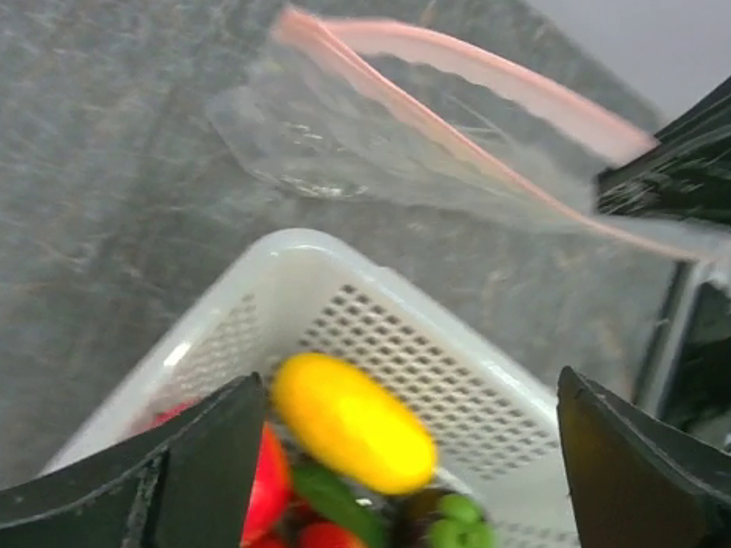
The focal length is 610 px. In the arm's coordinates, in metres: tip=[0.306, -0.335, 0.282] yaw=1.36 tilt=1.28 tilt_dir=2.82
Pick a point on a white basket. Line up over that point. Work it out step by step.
White basket: at (300, 292)
Going straight down, the gripper lands at: (286, 471)
Offset right in the image: about 0.004 m
Offset up in the image: about 0.103 m
Image right, in the arm's axes = (cos(yaw), sin(yaw)) = (cos(1.36), sin(1.36)) = (0.209, 0.978)
Image up, in the arm's axes = (-sin(yaw), cos(yaw)) = (-0.978, 0.209)
Move = offset right * image right + offset up * image up = 0.004 * (0.209, 0.978) + 0.103 * (-0.978, 0.209) = (-0.100, 0.025) m
Goal = tip + move = (0.306, -0.335) + (-0.100, 0.025) = (0.206, -0.310) m
Length of the move = sqrt((-0.100)^2 + 0.025^2) = 0.103 m
Lined up before moving (within 0.02 m)? 0.103 >= 0.02, so no
